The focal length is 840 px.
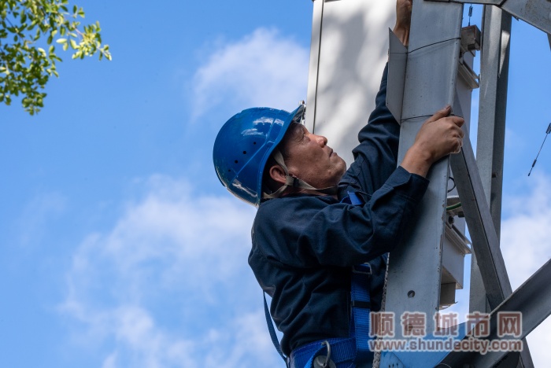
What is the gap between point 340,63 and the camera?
16.3ft

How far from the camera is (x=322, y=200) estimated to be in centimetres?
319

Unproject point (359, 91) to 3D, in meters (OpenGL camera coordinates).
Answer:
(0.48, 0.53, -4.84)

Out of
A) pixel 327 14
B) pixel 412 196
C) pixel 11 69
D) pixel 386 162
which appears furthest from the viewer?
pixel 11 69

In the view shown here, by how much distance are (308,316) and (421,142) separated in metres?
0.76

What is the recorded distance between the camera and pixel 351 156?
4.62m

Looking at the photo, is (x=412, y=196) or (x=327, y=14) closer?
(x=412, y=196)

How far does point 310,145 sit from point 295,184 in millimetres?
208

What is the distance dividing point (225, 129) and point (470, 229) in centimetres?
120

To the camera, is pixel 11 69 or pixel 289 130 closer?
pixel 289 130

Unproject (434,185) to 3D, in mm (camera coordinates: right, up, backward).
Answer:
(519, -6, -2742)

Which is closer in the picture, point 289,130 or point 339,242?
point 339,242

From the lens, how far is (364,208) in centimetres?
281

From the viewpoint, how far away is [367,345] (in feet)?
9.53

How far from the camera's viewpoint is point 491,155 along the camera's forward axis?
3.87m

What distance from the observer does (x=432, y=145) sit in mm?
2715

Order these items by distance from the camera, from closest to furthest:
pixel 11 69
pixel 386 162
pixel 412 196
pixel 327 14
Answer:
pixel 412 196
pixel 386 162
pixel 327 14
pixel 11 69

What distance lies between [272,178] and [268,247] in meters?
0.48

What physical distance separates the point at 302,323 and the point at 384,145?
881mm

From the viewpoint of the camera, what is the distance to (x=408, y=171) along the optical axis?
273 centimetres

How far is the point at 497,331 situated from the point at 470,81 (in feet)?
8.72

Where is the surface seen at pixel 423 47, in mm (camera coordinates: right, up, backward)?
(513, 475, -2912)

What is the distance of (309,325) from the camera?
118 inches
